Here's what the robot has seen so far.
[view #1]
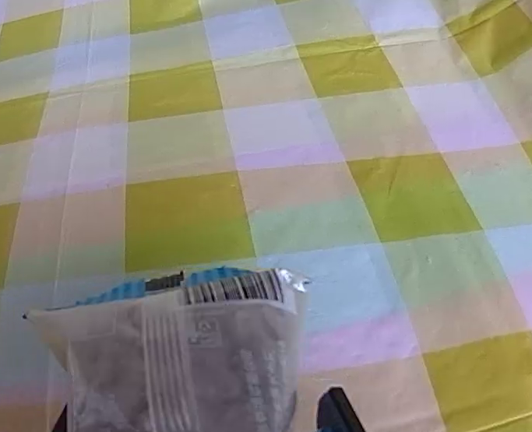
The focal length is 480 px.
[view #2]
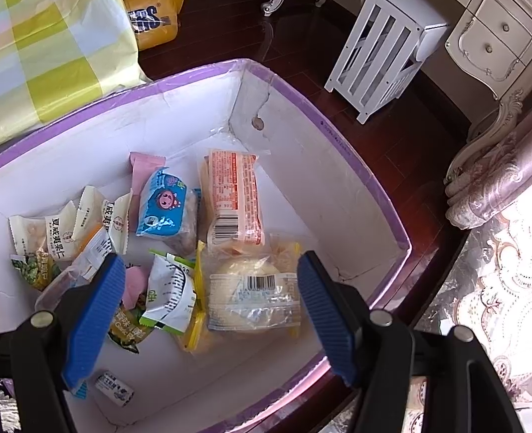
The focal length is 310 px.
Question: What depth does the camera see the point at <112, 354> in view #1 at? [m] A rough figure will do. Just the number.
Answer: 0.09

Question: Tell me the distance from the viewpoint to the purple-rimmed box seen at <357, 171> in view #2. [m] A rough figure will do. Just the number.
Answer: 0.26

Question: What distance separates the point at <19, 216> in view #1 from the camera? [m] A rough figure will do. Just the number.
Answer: 0.22

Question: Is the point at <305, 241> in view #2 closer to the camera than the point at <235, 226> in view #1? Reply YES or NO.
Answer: NO

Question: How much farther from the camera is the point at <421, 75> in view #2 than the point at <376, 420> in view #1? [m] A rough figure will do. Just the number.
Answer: 1.19

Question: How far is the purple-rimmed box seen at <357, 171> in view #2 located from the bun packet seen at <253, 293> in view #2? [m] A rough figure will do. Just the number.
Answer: 0.14

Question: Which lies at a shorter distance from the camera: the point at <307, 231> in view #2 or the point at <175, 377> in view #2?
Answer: point at <175, 377> in view #2

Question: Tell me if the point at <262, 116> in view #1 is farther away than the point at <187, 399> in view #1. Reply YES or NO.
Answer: YES

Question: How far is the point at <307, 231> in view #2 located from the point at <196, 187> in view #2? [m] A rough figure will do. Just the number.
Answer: 0.13

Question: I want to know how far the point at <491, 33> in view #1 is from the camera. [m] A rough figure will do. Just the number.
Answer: 0.29

